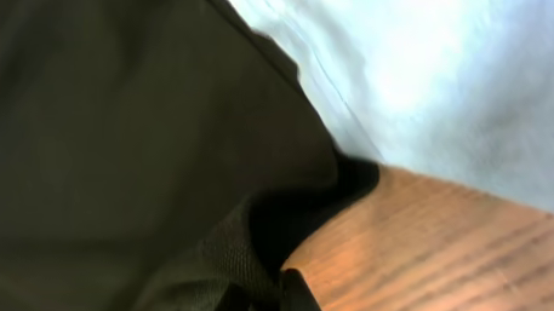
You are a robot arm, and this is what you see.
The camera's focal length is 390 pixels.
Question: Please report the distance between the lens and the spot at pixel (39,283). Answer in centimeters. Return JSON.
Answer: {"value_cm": 26.4}

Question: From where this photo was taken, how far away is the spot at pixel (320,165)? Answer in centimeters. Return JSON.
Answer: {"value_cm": 17.2}

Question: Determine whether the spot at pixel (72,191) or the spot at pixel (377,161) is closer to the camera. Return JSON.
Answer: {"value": "spot at pixel (377,161)"}

